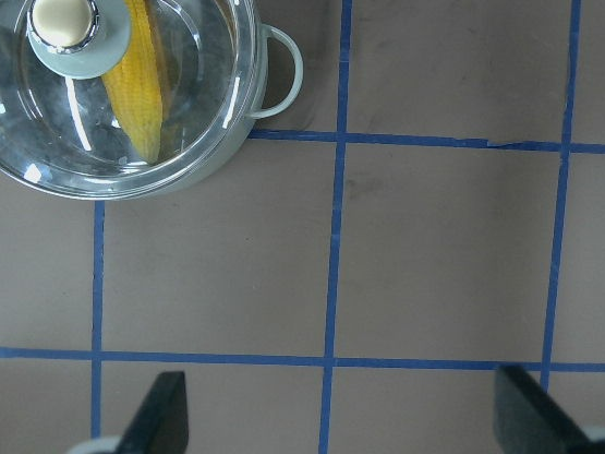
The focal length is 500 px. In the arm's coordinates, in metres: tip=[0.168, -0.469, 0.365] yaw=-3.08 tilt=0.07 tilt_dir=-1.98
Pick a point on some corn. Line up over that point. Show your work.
Corn: at (133, 85)
Spot straight below the gripper: (301, 237)
Gap right in the image ≈ -0.139 m
Gap up in the image ≈ 0.141 m
Image right, in the arm's axes = (cos(yaw), sin(yaw)) = (cos(-3.08), sin(-3.08)) = (-0.998, -0.062)
Image up, in the arm's axes = (-sin(yaw), cos(yaw)) = (0.062, -0.998)
Move = gap right × image right + gap up × image up = -0.139 × (-0.998, -0.062) + 0.141 × (0.062, -0.998) = (0.147, -0.132) m
New position = tip + move = (0.168, -0.469) + (0.147, -0.132) = (0.315, -0.601) m
Distance to move = √(0.147² + (-0.132)²) = 0.198 m
Lined up before moving (within 0.02 m)? 0.198 ≥ 0.02, so no
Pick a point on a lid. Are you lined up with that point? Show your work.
Lid: at (104, 45)
Spot straight below the gripper: (301, 237)
Gap right in the image ≈ -0.132 m
Gap up in the image ≈ 0.152 m
Image right, in the arm's axes = (cos(yaw), sin(yaw)) = (cos(-3.08), sin(-3.08)) = (-0.998, -0.062)
Image up, in the arm's axes = (-sin(yaw), cos(yaw)) = (0.062, -0.998)
Move = gap right × image right + gap up × image up = -0.132 × (-0.998, -0.062) + 0.152 × (0.062, -0.998) = (0.141, -0.144) m
New position = tip + move = (0.168, -0.469) + (0.141, -0.144) = (0.309, -0.613) m
Distance to move = √(0.141² + (-0.144)²) = 0.202 m
Lined up (within 0.02 m)? 0.202 ≥ 0.02, so no
